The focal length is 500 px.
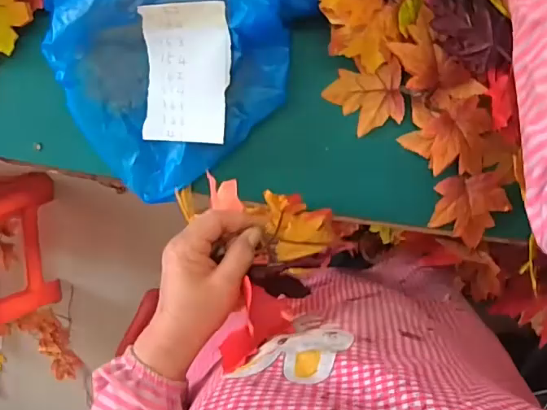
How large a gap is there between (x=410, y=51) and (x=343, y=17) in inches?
3.03

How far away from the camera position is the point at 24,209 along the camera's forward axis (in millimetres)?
1103

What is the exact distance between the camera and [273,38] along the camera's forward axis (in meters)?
0.458

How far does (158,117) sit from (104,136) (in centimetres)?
6.7

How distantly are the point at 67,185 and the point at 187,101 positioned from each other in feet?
3.069

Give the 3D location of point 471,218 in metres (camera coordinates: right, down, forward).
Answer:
(0.211, 0.016, 0.510)

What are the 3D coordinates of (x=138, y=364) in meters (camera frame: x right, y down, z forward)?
(-0.108, 0.125, 0.372)

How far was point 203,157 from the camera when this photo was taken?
51.4 cm

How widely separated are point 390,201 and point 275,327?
20.3cm

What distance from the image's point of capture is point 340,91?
509mm

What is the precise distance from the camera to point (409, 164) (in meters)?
0.512

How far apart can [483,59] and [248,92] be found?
0.769 ft

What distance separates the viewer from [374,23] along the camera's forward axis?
1.508ft

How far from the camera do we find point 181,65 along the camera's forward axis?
18.77 inches

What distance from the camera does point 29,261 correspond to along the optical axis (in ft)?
3.794

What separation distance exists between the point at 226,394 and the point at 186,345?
0.134 m

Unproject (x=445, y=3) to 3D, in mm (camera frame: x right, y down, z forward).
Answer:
(159, -190, 426)

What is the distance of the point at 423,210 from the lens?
516 mm
